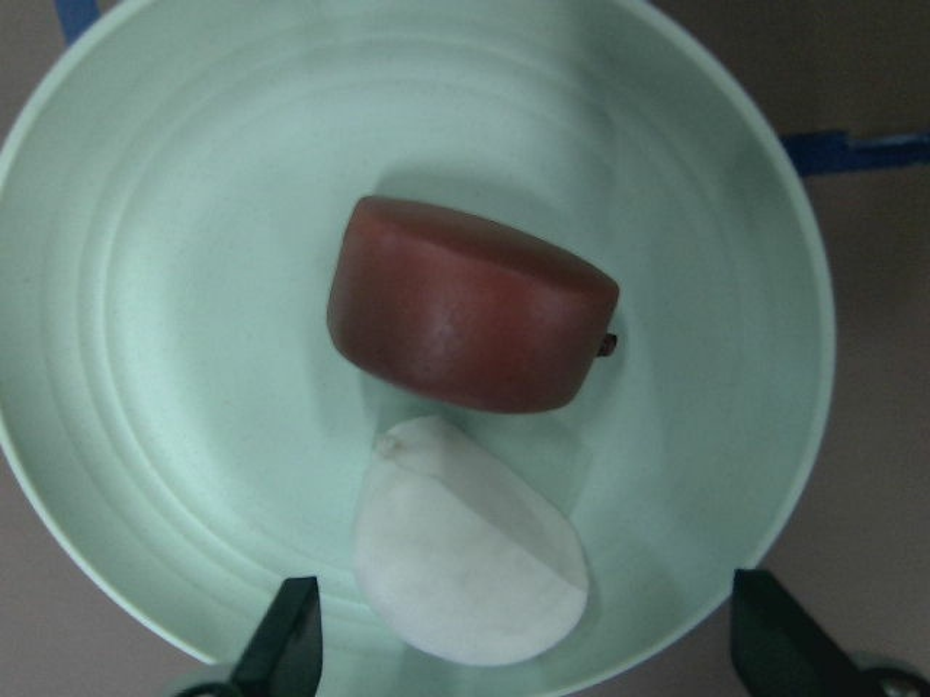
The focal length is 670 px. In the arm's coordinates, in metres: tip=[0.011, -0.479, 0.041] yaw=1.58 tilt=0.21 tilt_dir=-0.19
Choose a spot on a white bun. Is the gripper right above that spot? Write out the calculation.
White bun: pixel (468, 568)
Spot straight below the gripper: (520, 568)
Error right in the image ≈ -0.013 m
Error up in the image ≈ 0.003 m
Image right, in the arm's axes = (cos(yaw), sin(yaw)) = (cos(1.58), sin(1.58)) = (-0.009, 1.000)
Image up, in the arm's axes = (-sin(yaw), cos(yaw)) = (-1.000, -0.009)
Move = error right × image right + error up × image up = -0.013 × (-0.009, 1.000) + 0.003 × (-1.000, -0.009) = (-0.003, -0.013) m
Target = tip + move = (0.011, -0.479) + (-0.003, -0.013) = (0.008, -0.492) m
Distance to move = √((-0.003)² + (-0.013)²) = 0.013 m
Lined up (within 0.02 m)? 0.013 < 0.02, so yes
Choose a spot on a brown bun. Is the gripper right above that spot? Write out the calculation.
Brown bun: pixel (465, 305)
Spot straight below the gripper: (520, 568)
Error right in the image ≈ -0.011 m
Error up in the image ≈ 0.073 m
Image right, in the arm's axes = (cos(yaw), sin(yaw)) = (cos(1.58), sin(1.58)) = (-0.009, 1.000)
Image up, in the arm's axes = (-sin(yaw), cos(yaw)) = (-1.000, -0.009)
Move = error right × image right + error up × image up = -0.011 × (-0.009, 1.000) + 0.073 × (-1.000, -0.009) = (-0.073, -0.012) m
Target = tip + move = (0.011, -0.479) + (-0.073, -0.012) = (-0.062, -0.491) m
Distance to move = √((-0.073)² + (-0.012)²) = 0.074 m
Lined up (within 0.02 m)? 0.074 ≥ 0.02, so no
